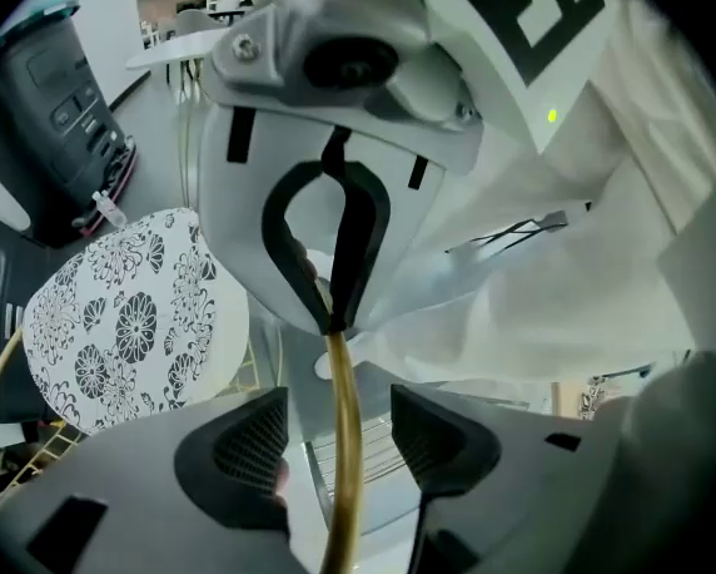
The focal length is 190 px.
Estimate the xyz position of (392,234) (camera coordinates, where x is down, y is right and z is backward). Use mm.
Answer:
(-28, 19, -101)

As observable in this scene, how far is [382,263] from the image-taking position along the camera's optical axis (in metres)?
0.11

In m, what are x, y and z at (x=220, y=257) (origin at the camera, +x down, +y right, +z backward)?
(-0.014, -0.063, -0.075)

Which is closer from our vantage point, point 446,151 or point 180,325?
point 446,151

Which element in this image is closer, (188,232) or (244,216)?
(244,216)

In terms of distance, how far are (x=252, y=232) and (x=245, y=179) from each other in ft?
0.07

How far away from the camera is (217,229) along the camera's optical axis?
67mm

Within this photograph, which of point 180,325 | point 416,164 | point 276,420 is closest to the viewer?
point 276,420

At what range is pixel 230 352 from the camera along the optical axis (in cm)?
21.8

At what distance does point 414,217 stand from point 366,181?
0.118ft

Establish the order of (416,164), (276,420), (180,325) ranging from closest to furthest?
(276,420)
(416,164)
(180,325)

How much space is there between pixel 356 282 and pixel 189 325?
0.859 ft

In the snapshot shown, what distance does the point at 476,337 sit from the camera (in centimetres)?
23.7

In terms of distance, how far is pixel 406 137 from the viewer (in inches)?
2.59

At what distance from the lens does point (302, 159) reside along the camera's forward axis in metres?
0.06

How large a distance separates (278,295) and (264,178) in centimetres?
5.8

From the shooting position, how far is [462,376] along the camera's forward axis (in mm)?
252

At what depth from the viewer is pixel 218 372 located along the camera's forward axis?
20.5 cm

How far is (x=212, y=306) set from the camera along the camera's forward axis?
0.22 metres

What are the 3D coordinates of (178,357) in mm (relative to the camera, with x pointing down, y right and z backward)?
(98, -248, -189)

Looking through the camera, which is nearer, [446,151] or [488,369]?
[446,151]

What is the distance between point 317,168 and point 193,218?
0.31m

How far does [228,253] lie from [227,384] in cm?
23.4
